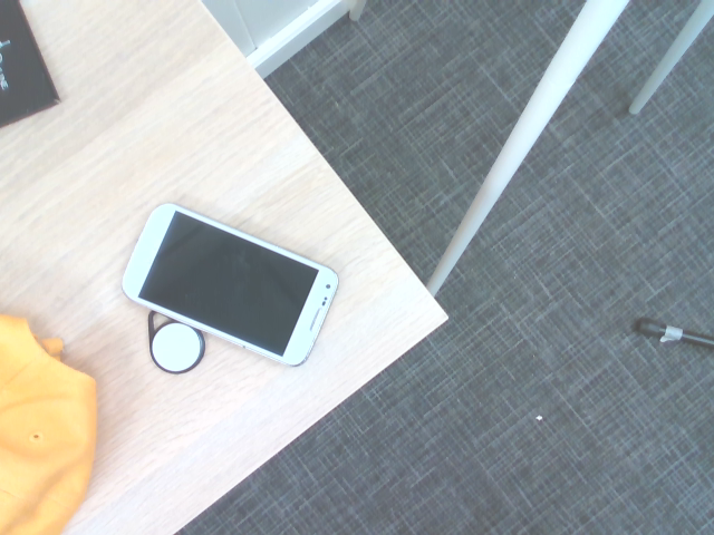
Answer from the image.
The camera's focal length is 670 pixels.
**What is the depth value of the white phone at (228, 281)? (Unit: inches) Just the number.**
16.8

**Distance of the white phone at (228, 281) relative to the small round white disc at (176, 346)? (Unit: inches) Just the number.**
2.1

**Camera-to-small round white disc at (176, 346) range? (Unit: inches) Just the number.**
16.9

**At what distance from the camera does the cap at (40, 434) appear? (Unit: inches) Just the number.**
14.8

